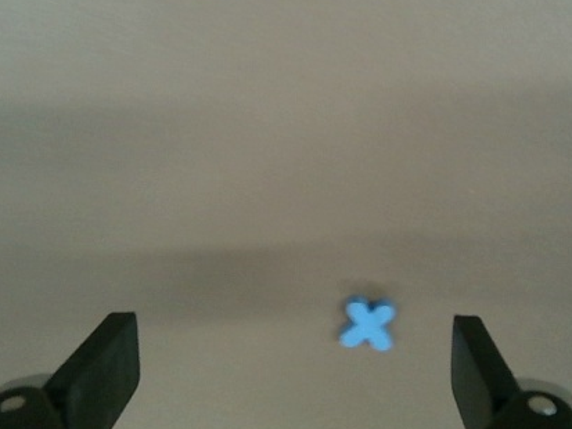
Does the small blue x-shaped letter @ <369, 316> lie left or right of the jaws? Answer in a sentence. To bring the tool in line with the small blue x-shaped letter @ <369, 316>, nudge it right.
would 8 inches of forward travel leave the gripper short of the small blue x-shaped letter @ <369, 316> no
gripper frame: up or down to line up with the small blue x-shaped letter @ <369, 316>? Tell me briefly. The gripper should go down.
